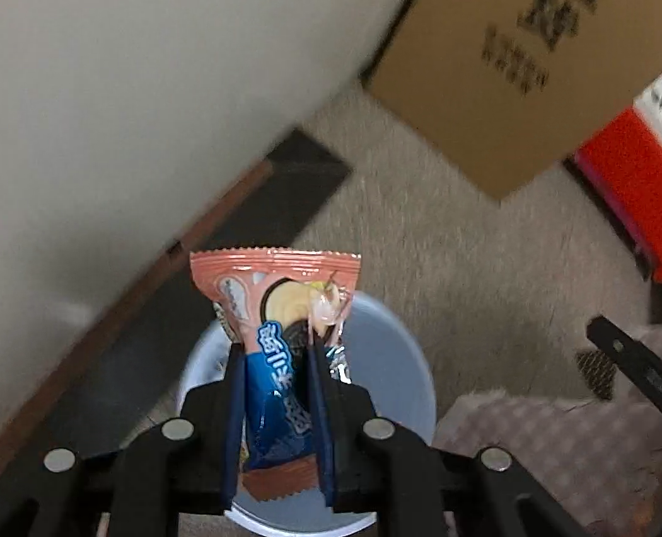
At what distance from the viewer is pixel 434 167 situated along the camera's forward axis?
33.09 inches

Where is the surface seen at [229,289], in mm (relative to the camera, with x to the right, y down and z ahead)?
(-30, 6, 111)

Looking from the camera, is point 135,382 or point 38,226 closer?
point 38,226

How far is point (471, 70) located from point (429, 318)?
19.54 inches

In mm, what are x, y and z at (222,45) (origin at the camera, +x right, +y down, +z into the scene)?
(-87, -193, 285)

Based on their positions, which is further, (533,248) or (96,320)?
(533,248)

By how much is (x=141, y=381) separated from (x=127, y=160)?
0.358 metres

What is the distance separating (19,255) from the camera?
0.742 feet

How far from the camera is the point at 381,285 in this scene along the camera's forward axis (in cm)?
69.0

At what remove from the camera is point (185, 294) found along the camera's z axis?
57.3 centimetres

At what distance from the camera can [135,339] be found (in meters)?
0.523

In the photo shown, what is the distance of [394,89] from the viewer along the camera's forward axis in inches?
31.90

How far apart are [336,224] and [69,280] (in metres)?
0.472

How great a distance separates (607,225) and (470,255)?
2.387 feet

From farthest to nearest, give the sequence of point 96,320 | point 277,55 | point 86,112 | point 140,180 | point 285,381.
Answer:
point 96,320 → point 277,55 → point 140,180 → point 86,112 → point 285,381

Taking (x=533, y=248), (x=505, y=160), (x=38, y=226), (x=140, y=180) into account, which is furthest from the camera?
(x=533, y=248)

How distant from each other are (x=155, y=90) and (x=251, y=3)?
0.114m

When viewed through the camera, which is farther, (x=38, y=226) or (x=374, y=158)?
(x=374, y=158)

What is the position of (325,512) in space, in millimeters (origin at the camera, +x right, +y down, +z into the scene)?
(3, 239, 329)

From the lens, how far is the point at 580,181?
1.091 meters

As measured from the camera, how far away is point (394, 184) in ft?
2.565

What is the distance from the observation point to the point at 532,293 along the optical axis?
0.825m

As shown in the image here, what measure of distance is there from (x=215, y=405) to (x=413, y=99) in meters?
0.856
